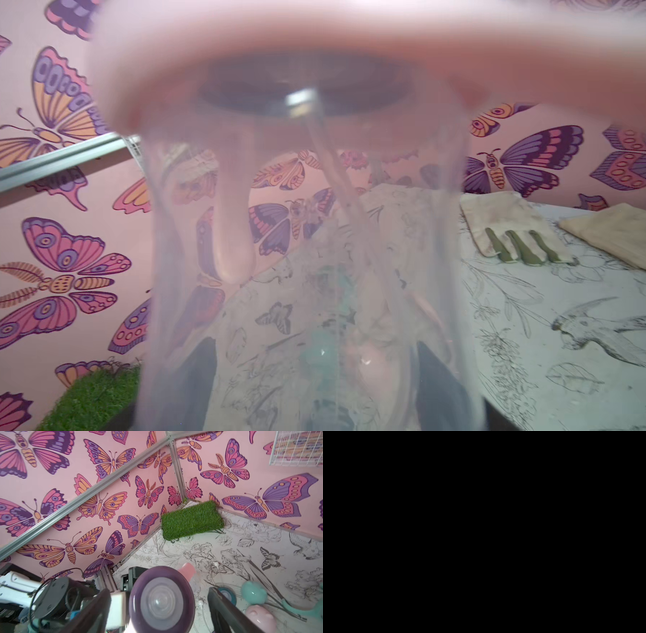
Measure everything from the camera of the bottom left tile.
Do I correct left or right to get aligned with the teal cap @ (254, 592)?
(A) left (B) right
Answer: (B) right
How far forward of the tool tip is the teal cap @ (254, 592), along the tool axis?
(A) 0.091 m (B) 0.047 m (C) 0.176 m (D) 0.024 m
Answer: (C) 0.176 m
